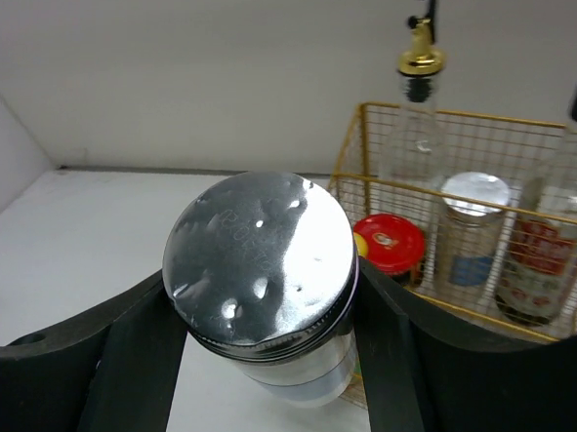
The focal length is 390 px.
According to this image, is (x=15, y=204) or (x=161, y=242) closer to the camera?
(x=161, y=242)

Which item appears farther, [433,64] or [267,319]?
[433,64]

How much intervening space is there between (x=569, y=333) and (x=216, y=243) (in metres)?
0.452

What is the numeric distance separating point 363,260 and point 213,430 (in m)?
0.372

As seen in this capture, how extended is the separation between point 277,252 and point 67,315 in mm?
580

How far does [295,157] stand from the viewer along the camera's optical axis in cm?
70.6

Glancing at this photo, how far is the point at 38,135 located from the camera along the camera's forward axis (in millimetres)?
848

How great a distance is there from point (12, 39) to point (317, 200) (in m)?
0.817

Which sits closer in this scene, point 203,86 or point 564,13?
point 564,13

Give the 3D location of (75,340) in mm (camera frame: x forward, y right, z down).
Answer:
(71, -40, 23)

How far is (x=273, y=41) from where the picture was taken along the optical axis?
56.3 cm

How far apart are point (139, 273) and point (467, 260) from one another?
1.545 feet

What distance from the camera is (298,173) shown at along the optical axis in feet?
2.395

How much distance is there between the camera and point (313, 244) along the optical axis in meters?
0.110

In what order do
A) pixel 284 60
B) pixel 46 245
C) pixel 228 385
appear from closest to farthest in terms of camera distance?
pixel 228 385, pixel 284 60, pixel 46 245

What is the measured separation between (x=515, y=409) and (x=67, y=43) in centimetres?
80.1

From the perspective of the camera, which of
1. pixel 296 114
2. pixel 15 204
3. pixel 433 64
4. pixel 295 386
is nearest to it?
pixel 295 386

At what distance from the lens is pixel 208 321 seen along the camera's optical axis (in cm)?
10.1

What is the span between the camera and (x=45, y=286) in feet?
2.036

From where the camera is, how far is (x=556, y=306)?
0.363 metres

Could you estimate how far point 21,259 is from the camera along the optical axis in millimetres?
679

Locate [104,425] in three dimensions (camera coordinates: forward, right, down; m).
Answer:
(0.076, -0.037, 0.042)

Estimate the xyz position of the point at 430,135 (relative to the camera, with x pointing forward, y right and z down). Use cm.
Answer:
(32.9, 12.1, -6.9)
